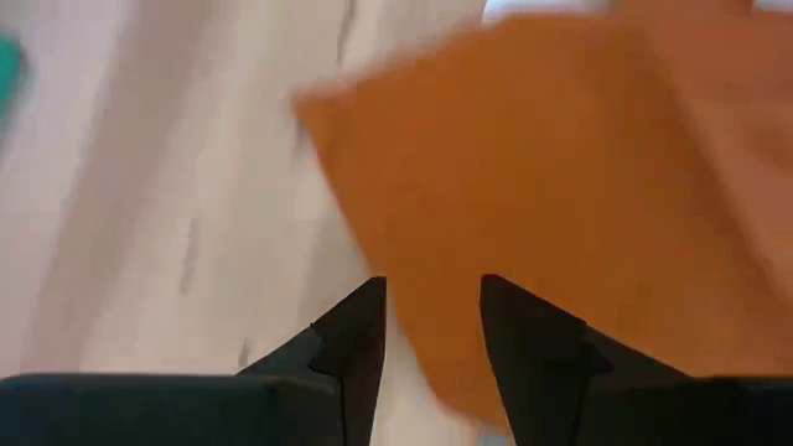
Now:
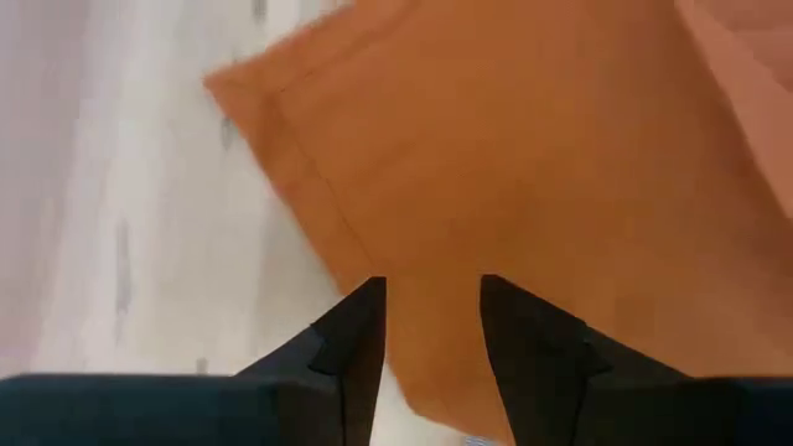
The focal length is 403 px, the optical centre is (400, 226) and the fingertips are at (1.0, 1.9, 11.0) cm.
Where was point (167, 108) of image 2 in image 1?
[252, 119]
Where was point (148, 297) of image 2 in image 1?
[205, 286]
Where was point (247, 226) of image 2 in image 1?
[303, 222]
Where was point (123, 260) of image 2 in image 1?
[190, 249]
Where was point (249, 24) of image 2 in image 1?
[332, 62]
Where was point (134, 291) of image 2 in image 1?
[195, 278]
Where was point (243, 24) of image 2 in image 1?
[326, 62]
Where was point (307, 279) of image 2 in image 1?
[352, 273]
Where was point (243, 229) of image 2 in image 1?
[300, 226]
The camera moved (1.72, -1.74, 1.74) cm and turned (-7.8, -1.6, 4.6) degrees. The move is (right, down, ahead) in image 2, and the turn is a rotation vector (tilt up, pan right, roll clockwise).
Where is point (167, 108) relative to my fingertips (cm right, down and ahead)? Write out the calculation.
Same point in image 1: (252, 119)
Lens distortion: small
With the camera's turn undone = (252, 119) rotated by (7.8, 1.6, -4.6) degrees = (248, 72)
Parallax in x = 248 - 167 = 81 px
Pixels from centre = 248 - 400 = -152 px
Depth = (focal length * move right - pixels from centre * move ahead) / parallax = (403 * 1.72 - (-152) * 1.74) / 81 = (693.16 - (-264.48)) / 81 = 957.64 / 81 = 11.8 cm
Right of the camera = (x - centre x) * depth / focal length = (167 - 400) * 11.8 / 403 = -6.8 cm
Down from the camera = (y - centre y) * depth / focal length = (108 - 226) * 11.8 / 403 = -3.5 cm
From the fingertips = (right, down, depth) - fingertips = (-6.8, -3.5, 11.8) - (1.0, 1.9, 11.0) = (-7.8, -5.4, 0.8) cm
Would the fingertips close on that exact spot? no
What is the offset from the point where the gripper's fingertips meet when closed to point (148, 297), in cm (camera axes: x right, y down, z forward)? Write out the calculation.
Same point in image 1: (205, 286)
Lens distortion: small
With the camera's turn undone = (205, 286) rotated by (7.8, 1.6, -4.6) degrees = (224, 245)
Parallax in x = 224 - 148 = 76 px
Pixels from centre = 224 - 400 = -176 px
Depth = (focal length * move right - pixels from centre * move ahead) / parallax = (403 * 1.72 - (-176) * 1.74) / 76 = (693.16 - (-306.24)) / 76 = 999.4 / 76 = 13.2 cm
Right of the camera = (x - centre x) * depth / focal length = (148 - 400) * 13.2 / 403 = -8.3 cm
Down from the camera = (y - centre y) * depth / focal length = (297 - 226) * 13.2 / 403 = 2.3 cm
From the fingertips = (right, down, depth) - fingertips = (-8.3, 2.3, 13.2) - (1.0, 1.9, 11.0) = (-9.3, 0.4, 2.2) cm
Would the fingertips close on that exact spot? no
